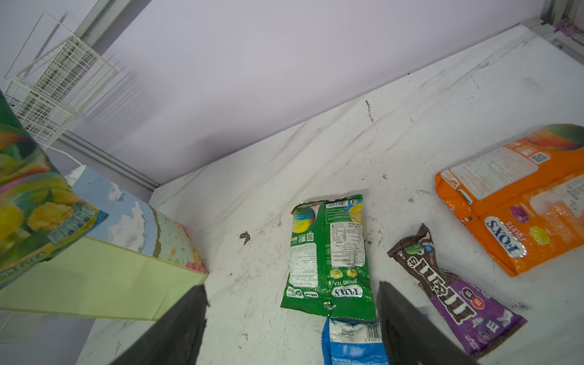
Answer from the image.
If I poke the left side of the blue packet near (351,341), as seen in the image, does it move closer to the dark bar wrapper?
Yes
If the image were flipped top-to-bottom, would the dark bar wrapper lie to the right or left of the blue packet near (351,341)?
Right
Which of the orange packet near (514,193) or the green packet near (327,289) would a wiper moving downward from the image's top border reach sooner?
The orange packet
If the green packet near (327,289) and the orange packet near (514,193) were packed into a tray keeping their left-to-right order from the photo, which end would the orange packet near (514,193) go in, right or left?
Right
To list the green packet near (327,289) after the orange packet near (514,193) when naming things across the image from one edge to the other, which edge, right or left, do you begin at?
Right
